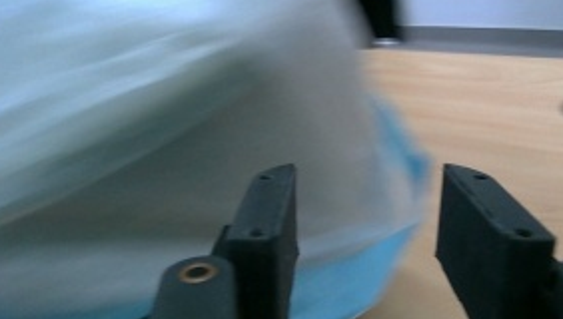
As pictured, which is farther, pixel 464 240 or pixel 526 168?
pixel 526 168

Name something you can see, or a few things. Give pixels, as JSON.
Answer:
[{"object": "bag", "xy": [106, 116]}]

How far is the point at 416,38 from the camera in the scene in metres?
1.939

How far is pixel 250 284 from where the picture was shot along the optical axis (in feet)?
0.232

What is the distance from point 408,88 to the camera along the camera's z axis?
457mm

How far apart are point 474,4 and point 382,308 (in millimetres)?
1766

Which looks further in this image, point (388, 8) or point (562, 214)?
point (388, 8)

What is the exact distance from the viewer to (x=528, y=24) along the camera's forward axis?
163.1 centimetres

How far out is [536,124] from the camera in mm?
349

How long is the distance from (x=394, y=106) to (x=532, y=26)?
1547 mm

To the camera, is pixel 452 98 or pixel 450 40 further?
pixel 450 40

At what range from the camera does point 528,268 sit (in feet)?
0.213

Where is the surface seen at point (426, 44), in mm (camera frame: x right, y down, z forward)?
(649, -513, 1897)

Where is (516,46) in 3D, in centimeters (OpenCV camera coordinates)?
(94.9, -45.8, 167.3)

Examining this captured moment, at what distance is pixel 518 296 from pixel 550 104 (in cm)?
36.6

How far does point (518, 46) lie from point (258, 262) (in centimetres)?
192.0

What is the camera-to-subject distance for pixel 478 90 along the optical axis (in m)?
0.415

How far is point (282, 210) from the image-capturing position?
7.8cm
